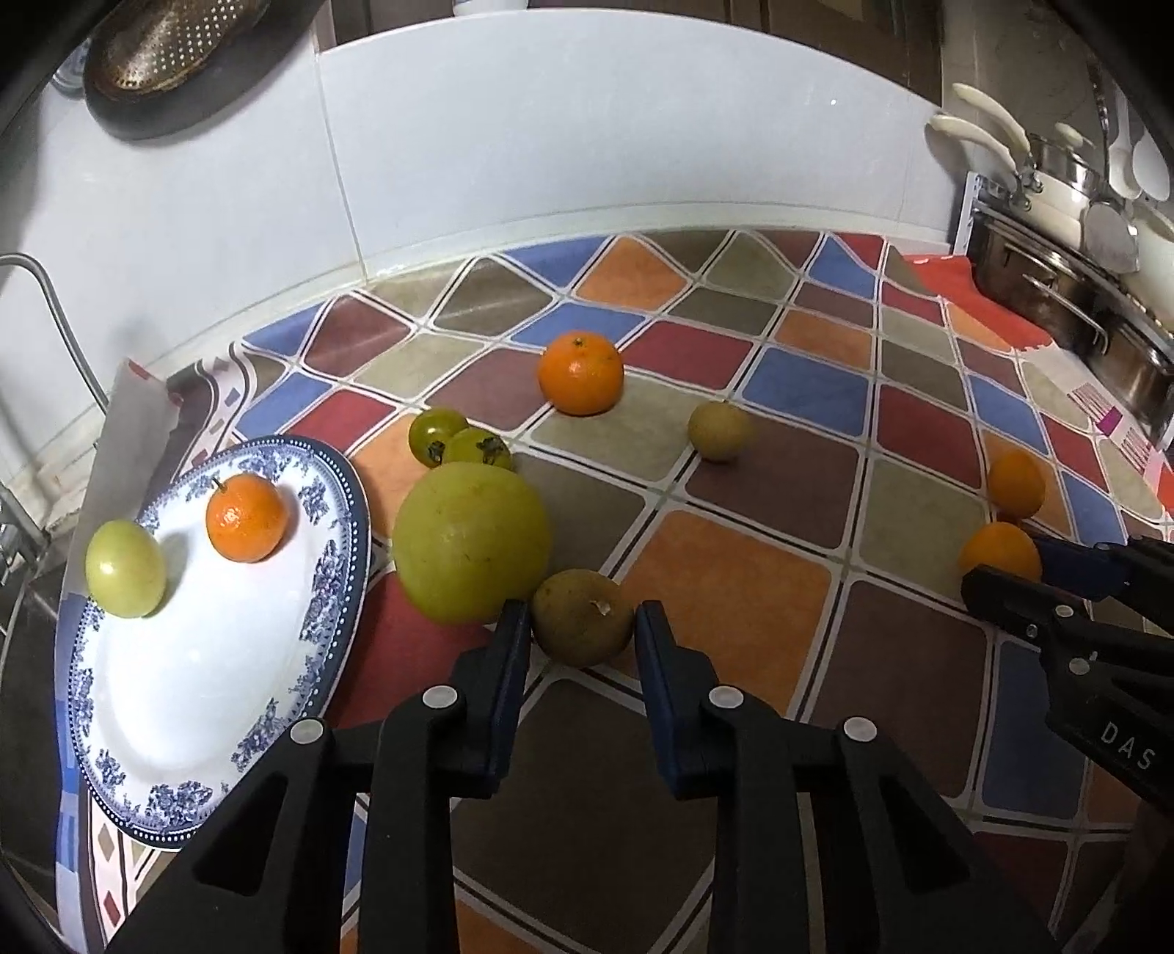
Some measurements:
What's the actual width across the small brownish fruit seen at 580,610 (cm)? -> 2.6 cm, roughly.
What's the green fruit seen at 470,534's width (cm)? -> Roughly 4.8 cm.
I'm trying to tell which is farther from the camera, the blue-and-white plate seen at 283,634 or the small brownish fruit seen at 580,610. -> It's the blue-and-white plate.
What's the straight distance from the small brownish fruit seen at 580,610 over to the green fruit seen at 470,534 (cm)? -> roughly 3.6 cm
